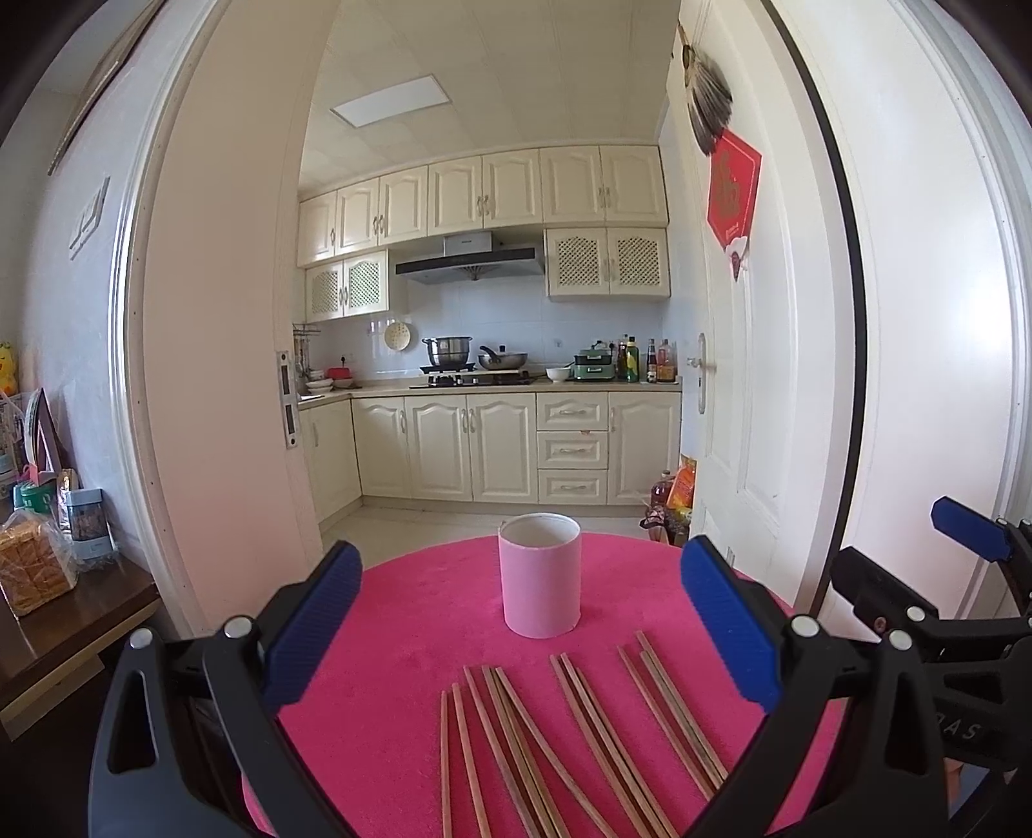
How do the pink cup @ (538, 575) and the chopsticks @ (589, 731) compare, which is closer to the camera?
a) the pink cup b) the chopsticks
b) the chopsticks
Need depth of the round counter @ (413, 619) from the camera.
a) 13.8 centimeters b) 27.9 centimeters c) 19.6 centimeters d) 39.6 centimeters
d) 39.6 centimeters
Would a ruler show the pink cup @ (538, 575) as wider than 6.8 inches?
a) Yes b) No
b) No
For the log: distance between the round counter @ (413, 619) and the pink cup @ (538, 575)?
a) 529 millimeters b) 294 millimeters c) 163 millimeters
c) 163 millimeters
